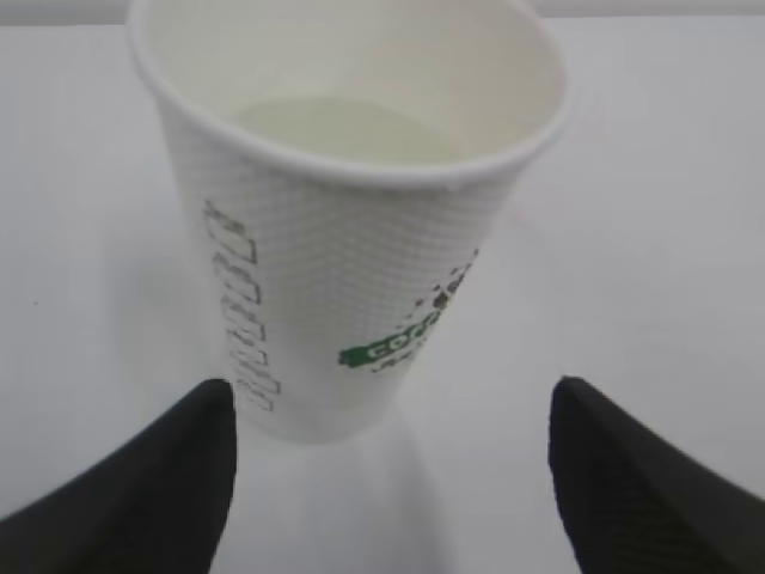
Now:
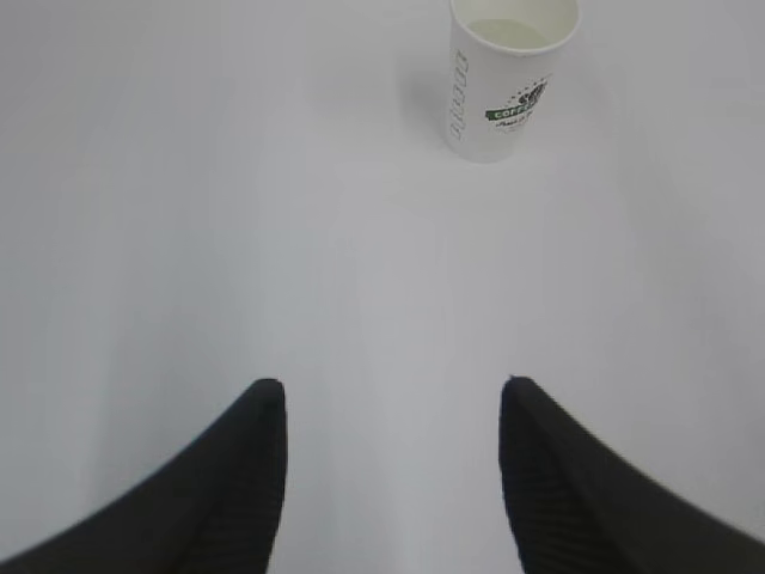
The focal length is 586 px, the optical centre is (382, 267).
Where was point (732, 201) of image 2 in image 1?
out of view
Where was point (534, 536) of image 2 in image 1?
on the gripper
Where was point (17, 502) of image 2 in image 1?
out of view
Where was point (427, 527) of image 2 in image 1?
out of view
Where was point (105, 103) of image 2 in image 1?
out of view
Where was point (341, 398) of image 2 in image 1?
out of view
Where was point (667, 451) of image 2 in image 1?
out of view
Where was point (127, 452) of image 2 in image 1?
out of view
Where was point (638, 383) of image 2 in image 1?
out of view
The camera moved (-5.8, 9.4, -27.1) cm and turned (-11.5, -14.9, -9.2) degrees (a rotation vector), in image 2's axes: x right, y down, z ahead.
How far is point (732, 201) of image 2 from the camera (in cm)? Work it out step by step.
Same point in image 1: out of view, so can't triangulate
Estimated depth ≈ 45.1 cm
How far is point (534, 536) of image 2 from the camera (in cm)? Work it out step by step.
Same point in image 1: it moves with the camera, so can't triangulate
Estimated depth ≈ 9.5 cm
